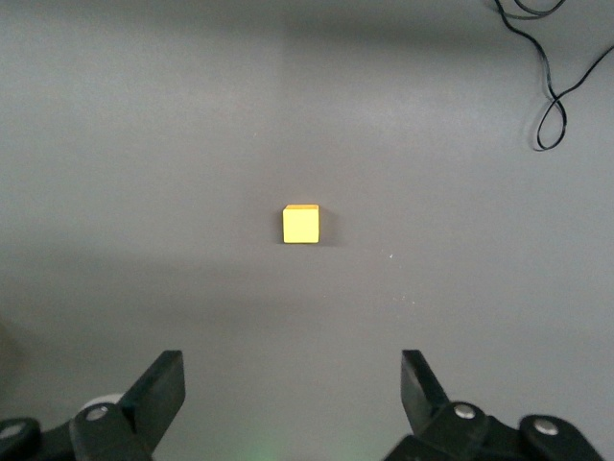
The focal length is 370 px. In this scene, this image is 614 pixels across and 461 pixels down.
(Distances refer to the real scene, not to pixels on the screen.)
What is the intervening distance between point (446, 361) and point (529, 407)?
169 mm

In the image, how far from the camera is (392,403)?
64.3 centimetres

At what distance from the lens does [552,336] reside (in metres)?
0.606

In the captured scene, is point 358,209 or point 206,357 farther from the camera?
point 206,357

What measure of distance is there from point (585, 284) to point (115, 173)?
30.40 inches

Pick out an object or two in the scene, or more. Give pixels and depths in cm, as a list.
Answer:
- block (301, 223): 54.3 cm

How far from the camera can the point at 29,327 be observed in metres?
0.649

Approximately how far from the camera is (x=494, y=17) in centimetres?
52.2

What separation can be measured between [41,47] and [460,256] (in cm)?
72.2

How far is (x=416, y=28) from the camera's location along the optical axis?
530 millimetres

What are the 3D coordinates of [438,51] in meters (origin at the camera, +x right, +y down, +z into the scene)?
(0.187, -0.261, 0.534)

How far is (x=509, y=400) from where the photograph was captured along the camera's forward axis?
0.631 metres

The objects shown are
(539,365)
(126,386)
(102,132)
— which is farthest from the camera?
(126,386)

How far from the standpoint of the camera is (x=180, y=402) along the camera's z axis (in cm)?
15.0

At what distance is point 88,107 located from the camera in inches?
22.55

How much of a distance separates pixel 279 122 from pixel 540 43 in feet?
1.284

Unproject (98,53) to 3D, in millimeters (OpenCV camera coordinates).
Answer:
(-320, -271, 557)

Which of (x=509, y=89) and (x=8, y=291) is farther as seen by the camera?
(x=8, y=291)
